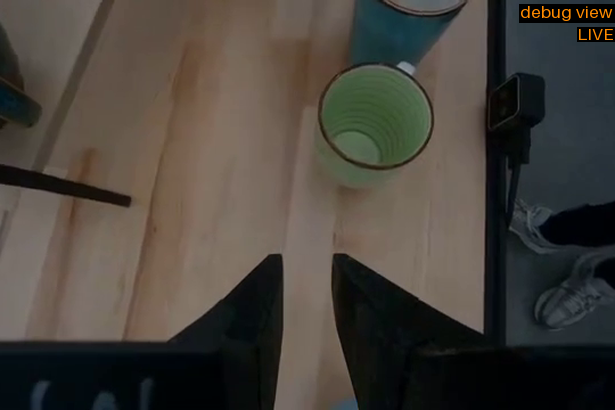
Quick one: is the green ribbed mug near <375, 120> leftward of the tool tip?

no

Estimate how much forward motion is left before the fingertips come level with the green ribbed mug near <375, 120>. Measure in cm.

25.4 centimeters in the pointing direction.

